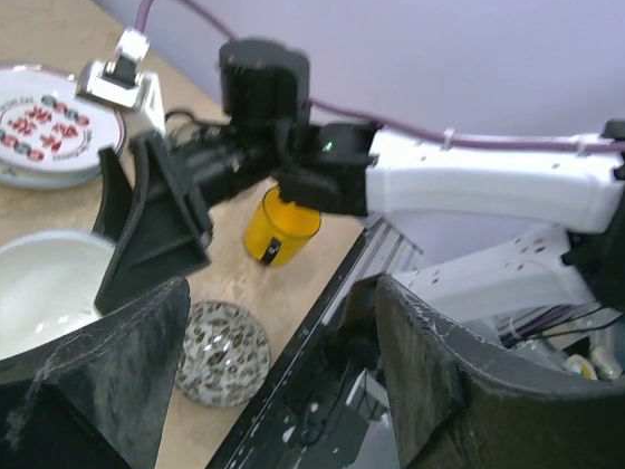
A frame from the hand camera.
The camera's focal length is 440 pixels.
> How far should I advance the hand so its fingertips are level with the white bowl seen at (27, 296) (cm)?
7.4 cm.
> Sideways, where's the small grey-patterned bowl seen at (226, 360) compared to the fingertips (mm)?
86 mm to the left.
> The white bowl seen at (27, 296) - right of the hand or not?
Nope.
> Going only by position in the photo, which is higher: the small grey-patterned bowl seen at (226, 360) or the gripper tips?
The gripper tips.
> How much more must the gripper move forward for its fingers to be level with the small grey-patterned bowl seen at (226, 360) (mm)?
135 mm.
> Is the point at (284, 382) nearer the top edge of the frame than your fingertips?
Nope.
